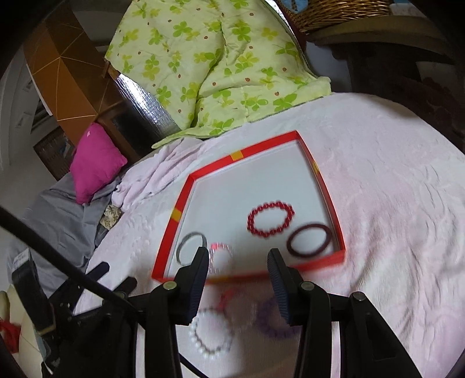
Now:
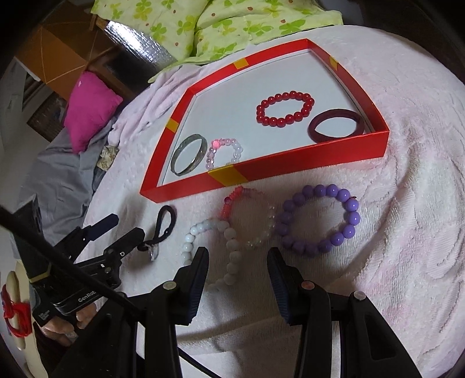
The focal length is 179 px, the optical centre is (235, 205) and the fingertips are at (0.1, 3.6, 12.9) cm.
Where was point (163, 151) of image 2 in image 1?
[169, 241]
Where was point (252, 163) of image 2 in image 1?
[242, 277]
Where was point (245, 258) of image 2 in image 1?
[235, 339]
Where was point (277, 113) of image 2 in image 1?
[264, 224]
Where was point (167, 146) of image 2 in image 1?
[172, 235]
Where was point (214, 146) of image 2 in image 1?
[213, 248]
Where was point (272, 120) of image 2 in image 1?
[259, 232]
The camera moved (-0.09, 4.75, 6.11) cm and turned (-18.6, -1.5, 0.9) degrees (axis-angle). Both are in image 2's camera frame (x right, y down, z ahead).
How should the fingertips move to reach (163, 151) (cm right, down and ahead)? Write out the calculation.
Same point in image 1: (169, 241)
Lens distortion: too large to triangulate
Depth ≈ 24.9 cm
Right of the camera ≈ -11.0 cm
Down from the camera ≈ -8.3 cm
Offset = (right, down, depth) − fingertips = (-11.0, -8.3, 24.9) − (0.1, 3.6, 12.9) = (-11.1, -11.9, 12.0) cm
Is that point where the fingertips would close? no
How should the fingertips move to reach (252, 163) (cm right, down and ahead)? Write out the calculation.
Same point in image 1: (242, 277)
Lens distortion: too large to triangulate
Depth ≈ 13.4 cm
Right of the camera = (x − centre x) × depth / focal length = (252 − 235) × 13.4 / 179 = 1.3 cm
Down from the camera = (y − centre y) × depth / focal length = (163 − 205) × 13.4 / 179 = -3.1 cm
Offset = (right, down, depth) − fingertips = (1.3, -3.1, 13.4) − (0.1, 3.6, 12.9) = (1.2, -6.7, 0.5) cm
Is that point where the fingertips would close? no
